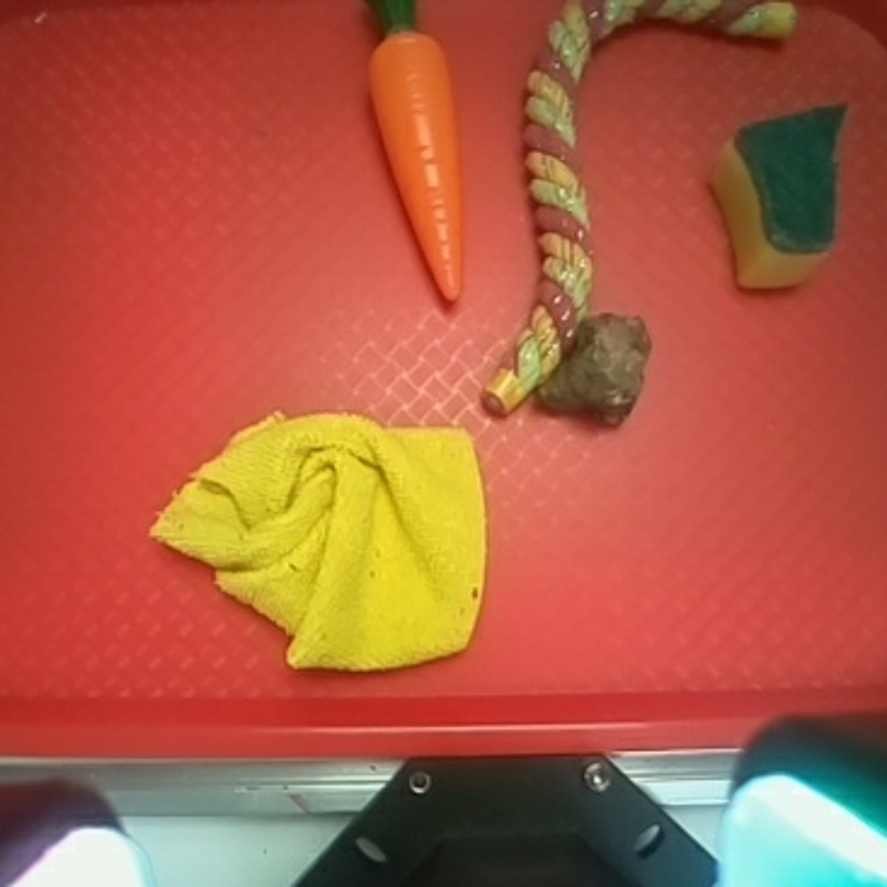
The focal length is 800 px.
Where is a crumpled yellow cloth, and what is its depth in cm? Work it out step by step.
Pixel: (342, 541)
Edge pixels: (163, 542), (488, 542)
Apparent size = 488 − 163 = 325 px
Real size ≈ 11.0 cm
Distance from the camera = focal length × real size ÷ apparent size = 800 × 11.0 ÷ 325 = 27.1 cm
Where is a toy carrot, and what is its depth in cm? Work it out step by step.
Pixel: (415, 144)
Edge pixels: (381, 137), (455, 126)
Apparent size = √((455 − 381)² + (137 − 126)²) = 75 px
Real size ≈ 2.6 cm
Distance from the camera = focal length × real size ÷ apparent size = 800 × 2.6 ÷ 75 = 27.7 cm
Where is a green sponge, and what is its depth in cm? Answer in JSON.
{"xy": [786, 192], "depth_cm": 26.3}
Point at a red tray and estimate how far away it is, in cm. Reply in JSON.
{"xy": [73, 691], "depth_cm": 27.8}
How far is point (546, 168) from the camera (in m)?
0.277
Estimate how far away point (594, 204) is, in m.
0.292
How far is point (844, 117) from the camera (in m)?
0.297
